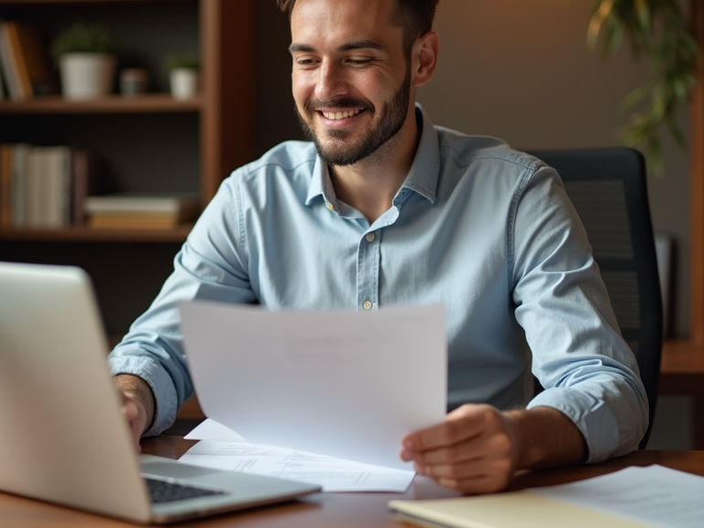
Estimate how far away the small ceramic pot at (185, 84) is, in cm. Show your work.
Edge pixels: (183, 67), (183, 100)
Actual span: about 9.7 cm
Apparent span = 100 - 67 = 33 px
Focal length: about 1100 px
Distance from the camera = focal length * actual span / apparent span = 1100 * 9.7 / 33 = 323.3 cm
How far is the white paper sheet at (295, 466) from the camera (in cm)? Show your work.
Edge pixels: (189, 449), (406, 488)
Actual span: about 24.2 cm
Apparent span = sqrt((406 - 189)^2 + (488 - 449)^2) = 220 px
Distance from the camera = focal length * actual span / apparent span = 1100 * 24.2 / 220 = 121.0 cm
